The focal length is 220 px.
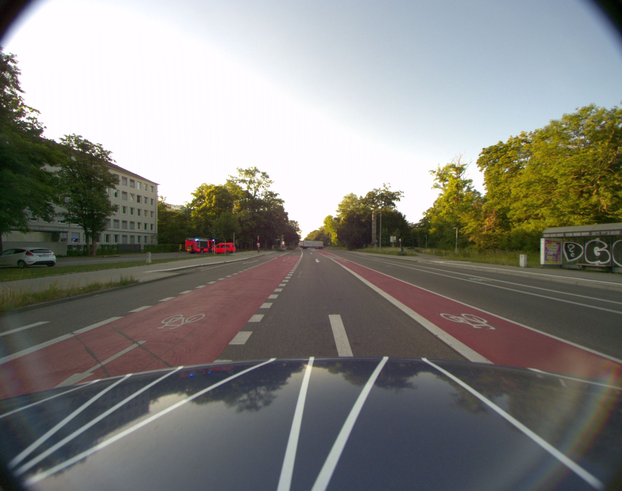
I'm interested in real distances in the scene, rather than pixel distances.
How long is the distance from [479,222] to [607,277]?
19.5 metres

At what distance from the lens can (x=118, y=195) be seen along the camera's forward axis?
47048 millimetres

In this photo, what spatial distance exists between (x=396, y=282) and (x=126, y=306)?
391 inches

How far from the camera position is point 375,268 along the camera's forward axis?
16159 mm

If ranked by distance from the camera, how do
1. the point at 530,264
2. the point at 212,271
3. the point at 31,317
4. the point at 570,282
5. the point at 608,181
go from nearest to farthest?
the point at 31,317 < the point at 570,282 < the point at 212,271 < the point at 530,264 < the point at 608,181

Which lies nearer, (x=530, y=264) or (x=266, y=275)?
(x=266, y=275)

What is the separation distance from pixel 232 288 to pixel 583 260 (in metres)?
22.0

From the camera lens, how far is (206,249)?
4716 centimetres

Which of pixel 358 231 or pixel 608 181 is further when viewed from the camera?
pixel 358 231

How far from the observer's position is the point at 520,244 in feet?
81.3

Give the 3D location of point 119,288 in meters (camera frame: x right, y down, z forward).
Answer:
(-7.73, 1.61, 8.75)

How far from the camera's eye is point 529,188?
1000 inches

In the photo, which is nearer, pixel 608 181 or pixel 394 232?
pixel 608 181

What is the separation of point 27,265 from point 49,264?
42.7 inches

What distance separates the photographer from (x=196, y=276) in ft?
43.1

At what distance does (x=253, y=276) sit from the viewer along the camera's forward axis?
12.1 metres

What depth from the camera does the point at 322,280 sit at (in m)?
10.5

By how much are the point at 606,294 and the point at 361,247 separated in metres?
59.2

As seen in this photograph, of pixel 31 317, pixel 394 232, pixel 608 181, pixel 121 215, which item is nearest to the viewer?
pixel 31 317

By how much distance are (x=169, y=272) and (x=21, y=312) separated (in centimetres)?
892

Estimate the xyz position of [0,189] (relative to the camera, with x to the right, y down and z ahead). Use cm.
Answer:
(-1916, -360, 1341)

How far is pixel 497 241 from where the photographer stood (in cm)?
2895

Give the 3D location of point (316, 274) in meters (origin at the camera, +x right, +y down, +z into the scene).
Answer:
(0.26, 1.53, 12.62)
